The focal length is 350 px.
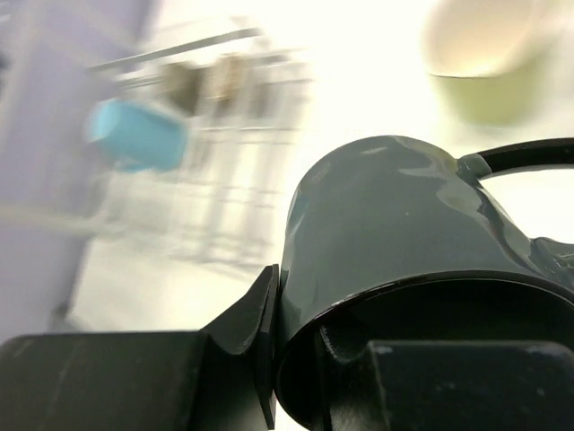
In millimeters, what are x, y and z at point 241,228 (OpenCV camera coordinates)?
(-71, 10, 480)

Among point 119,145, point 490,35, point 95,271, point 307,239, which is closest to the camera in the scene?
point 307,239

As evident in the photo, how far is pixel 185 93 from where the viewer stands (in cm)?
46.8

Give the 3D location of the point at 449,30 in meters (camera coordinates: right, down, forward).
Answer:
(0.117, -0.143, 0.262)

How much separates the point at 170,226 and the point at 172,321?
0.485ft

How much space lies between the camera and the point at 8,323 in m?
0.668

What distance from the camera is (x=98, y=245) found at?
0.695 meters

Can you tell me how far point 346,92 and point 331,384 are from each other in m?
0.409

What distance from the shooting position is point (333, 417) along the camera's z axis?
0.216 feet

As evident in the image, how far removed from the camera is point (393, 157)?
12.9cm

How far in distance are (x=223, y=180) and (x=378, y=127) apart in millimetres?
238

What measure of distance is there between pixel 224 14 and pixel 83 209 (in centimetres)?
48.1

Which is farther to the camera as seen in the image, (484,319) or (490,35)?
(490,35)

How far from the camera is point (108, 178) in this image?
71.3 centimetres

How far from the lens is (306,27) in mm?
482

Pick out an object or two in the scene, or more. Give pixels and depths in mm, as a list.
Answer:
- dark green cup [395, 216]: 97 mm

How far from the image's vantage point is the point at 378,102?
15.62 inches

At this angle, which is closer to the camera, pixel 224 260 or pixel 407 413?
pixel 407 413
